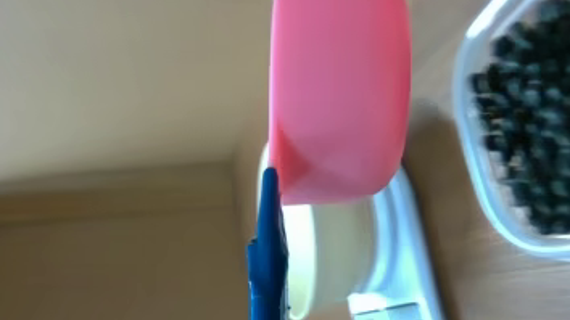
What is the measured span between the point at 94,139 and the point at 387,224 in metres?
0.771

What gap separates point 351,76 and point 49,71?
0.757 m

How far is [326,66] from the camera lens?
0.129 metres

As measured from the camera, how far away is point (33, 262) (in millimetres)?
1142

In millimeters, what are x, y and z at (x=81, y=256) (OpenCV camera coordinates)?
(-458, 218, 1161)

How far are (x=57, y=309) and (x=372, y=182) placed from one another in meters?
1.165

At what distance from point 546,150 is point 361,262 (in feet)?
0.758

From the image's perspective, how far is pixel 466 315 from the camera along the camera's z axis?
1.286 ft

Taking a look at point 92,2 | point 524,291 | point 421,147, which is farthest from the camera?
point 92,2

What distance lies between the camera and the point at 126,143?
1.085 meters

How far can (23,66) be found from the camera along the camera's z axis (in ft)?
2.490

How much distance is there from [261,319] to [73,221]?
1.203m

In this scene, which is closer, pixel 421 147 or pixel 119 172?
pixel 421 147

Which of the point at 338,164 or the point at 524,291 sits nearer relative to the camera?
the point at 338,164

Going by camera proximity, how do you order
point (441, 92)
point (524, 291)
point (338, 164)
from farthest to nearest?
point (441, 92), point (524, 291), point (338, 164)

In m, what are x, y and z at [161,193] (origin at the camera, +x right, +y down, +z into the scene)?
(-0.292, 0.080, 1.233)

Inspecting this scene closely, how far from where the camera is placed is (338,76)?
5.08 inches

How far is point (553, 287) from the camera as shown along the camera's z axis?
1.006ft

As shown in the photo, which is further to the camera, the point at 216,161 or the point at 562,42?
the point at 216,161

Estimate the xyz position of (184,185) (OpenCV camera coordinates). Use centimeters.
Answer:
(-24.1, 6.2, 125.1)

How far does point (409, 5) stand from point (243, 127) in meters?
0.704

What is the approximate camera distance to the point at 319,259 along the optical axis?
1.326ft

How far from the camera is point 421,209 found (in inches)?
17.49
